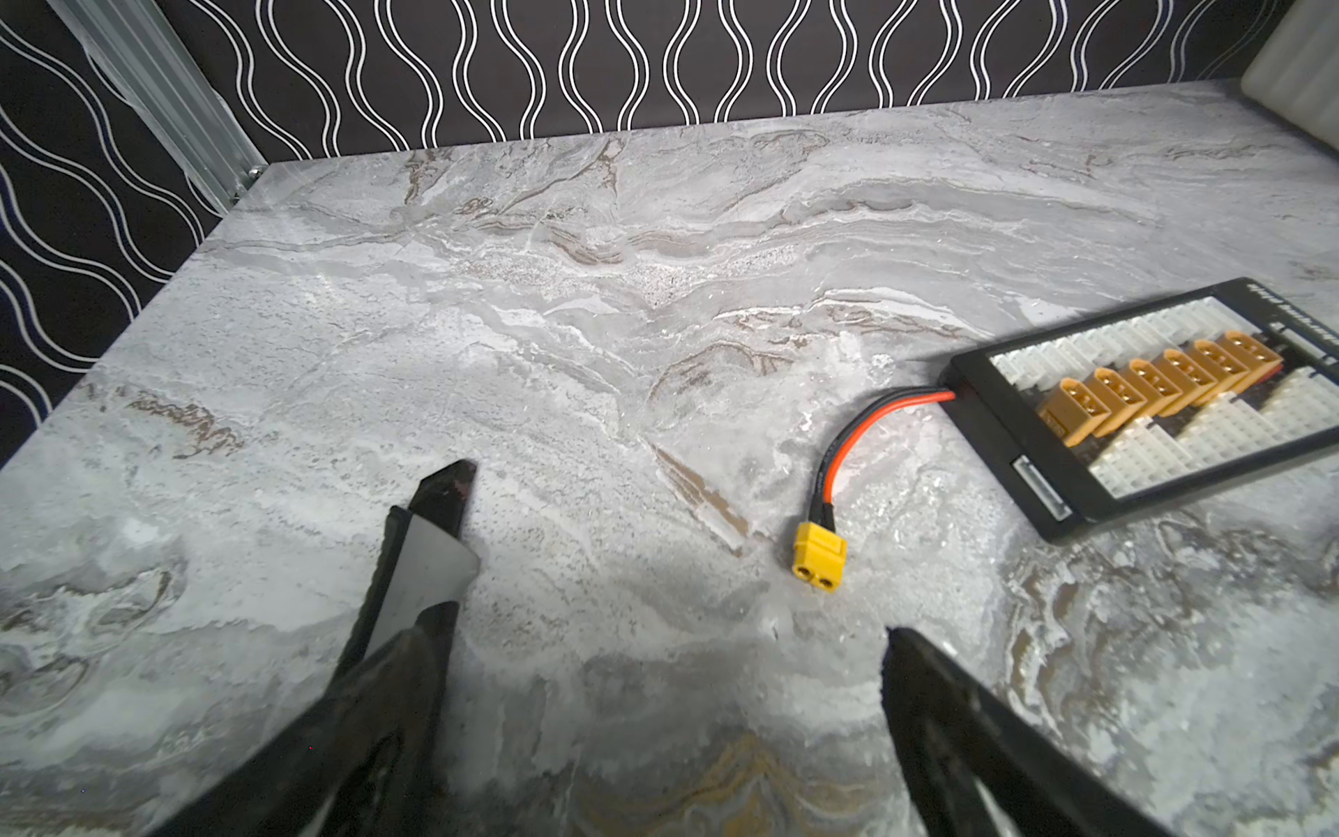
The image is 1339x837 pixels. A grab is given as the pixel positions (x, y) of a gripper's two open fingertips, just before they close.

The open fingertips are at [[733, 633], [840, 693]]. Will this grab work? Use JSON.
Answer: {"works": false, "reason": "misses"}

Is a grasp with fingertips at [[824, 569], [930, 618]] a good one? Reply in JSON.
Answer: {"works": false, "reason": "finger_hits_object"}

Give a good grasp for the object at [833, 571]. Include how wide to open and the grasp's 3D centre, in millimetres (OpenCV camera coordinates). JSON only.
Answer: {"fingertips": [[759, 537], [875, 590]], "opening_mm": 37, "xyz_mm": [50, 50, 151]}

